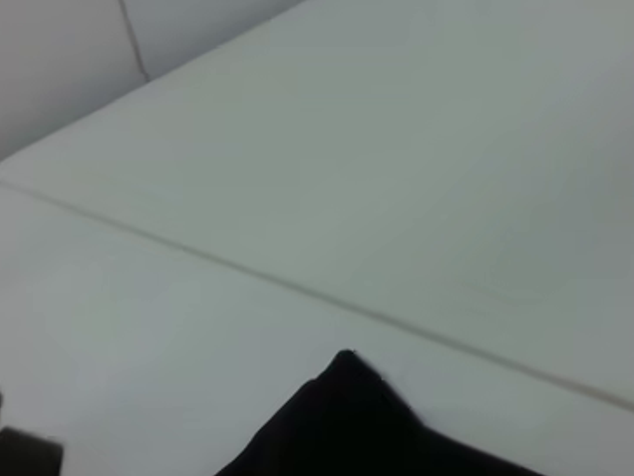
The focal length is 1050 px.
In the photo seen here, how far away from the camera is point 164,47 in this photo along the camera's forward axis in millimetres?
962

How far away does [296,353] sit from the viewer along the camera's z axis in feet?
1.698

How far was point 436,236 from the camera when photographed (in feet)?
1.919

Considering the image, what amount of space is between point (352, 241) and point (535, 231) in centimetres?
10.3

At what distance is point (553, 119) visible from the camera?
2.227ft

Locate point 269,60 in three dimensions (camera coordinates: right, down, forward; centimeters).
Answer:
(-4.1, -15.1, 89.8)

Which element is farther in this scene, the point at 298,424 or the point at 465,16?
the point at 465,16

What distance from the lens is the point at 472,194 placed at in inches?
24.22

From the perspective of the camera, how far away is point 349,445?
448 millimetres

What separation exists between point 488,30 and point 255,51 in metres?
0.209

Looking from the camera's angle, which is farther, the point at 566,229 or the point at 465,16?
the point at 465,16

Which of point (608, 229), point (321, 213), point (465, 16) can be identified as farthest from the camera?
point (465, 16)

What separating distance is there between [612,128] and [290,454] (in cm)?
31.8

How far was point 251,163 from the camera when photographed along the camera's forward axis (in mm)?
726

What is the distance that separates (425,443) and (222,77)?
51.6cm

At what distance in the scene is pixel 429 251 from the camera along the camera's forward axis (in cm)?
57.2

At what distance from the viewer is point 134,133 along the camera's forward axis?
82.5 cm

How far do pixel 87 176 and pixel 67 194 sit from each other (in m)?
0.026

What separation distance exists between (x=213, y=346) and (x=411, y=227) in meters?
0.137

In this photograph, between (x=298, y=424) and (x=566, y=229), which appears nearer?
(x=298, y=424)

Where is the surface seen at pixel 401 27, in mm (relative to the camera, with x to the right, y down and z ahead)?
(71, -178, 895)

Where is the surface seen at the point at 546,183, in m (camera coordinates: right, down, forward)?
(0.131, -0.031, 0.609)

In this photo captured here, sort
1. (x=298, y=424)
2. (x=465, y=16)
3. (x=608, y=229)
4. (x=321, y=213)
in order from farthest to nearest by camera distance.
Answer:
(x=465, y=16), (x=321, y=213), (x=608, y=229), (x=298, y=424)
